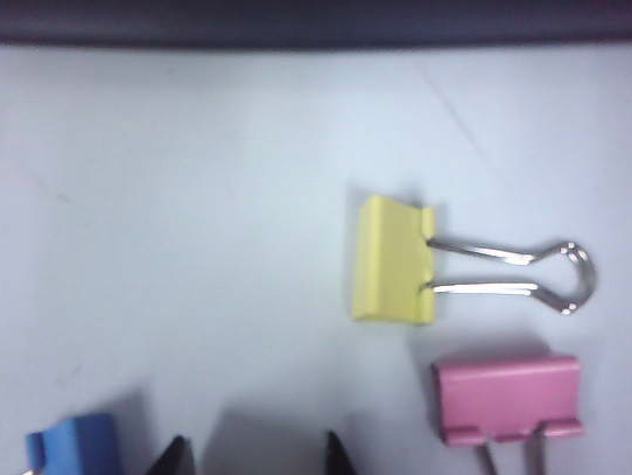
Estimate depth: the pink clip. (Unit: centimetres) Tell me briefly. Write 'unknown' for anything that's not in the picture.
Around 9.3 cm.
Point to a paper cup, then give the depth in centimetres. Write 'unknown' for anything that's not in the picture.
unknown
